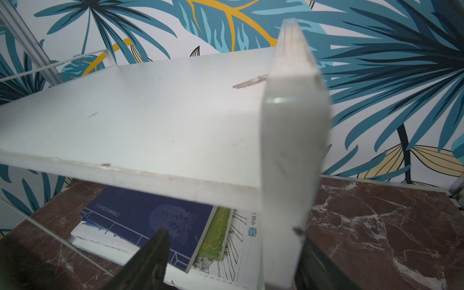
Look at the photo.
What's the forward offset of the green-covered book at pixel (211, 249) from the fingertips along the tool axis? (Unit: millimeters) Approximately 48 mm.
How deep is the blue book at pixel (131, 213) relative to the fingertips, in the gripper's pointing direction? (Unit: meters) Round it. It's 0.09 m.
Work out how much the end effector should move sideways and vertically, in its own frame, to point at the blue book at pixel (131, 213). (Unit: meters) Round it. Move 0.13 m to the left and 0.09 m down.
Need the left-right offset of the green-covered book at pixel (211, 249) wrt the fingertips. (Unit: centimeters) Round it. Approximately 2 cm to the left.
